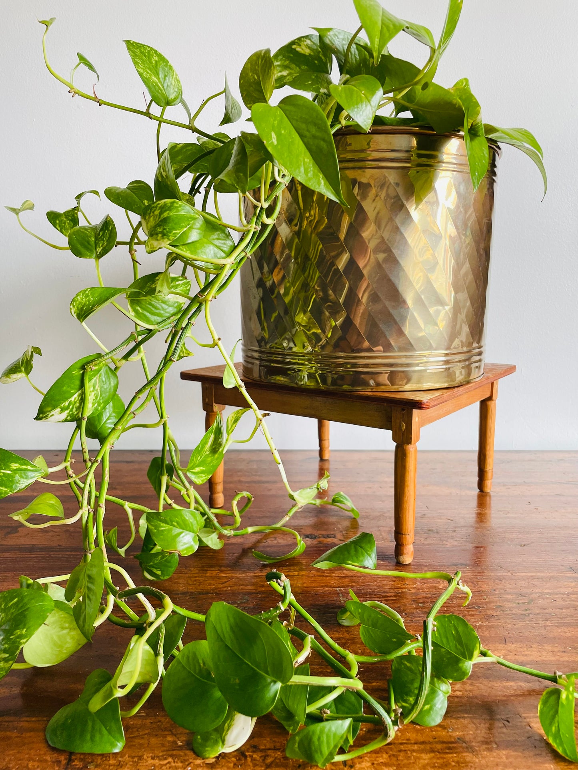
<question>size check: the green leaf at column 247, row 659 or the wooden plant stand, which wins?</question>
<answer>The wooden plant stand.</answer>
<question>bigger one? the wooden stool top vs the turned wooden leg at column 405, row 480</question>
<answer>The wooden stool top.</answer>
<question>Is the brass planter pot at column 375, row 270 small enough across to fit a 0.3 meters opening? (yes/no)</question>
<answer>Yes.</answer>
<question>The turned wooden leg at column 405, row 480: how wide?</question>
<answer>Roughly 0.022 meters.</answer>
